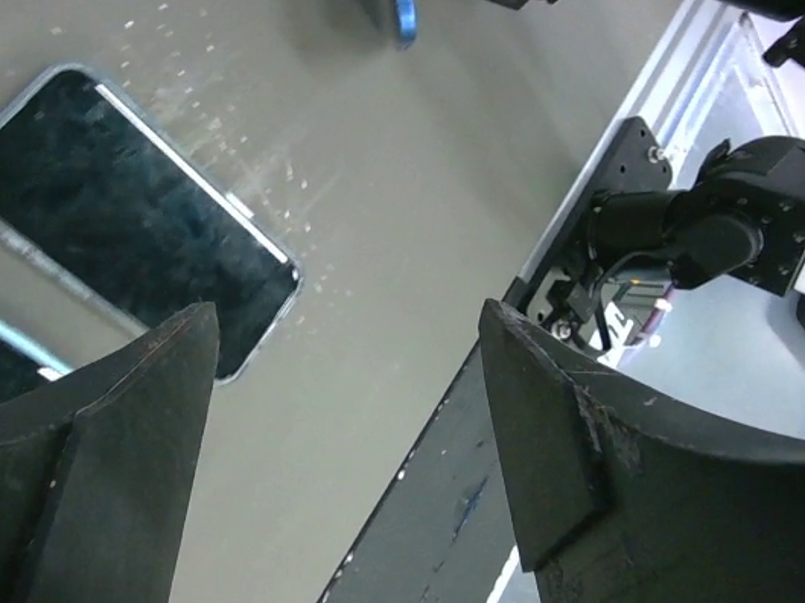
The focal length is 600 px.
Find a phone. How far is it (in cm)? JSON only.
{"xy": [82, 188], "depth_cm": 24.6}
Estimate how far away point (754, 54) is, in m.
0.579
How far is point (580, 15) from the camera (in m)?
0.437
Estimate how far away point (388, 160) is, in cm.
34.3
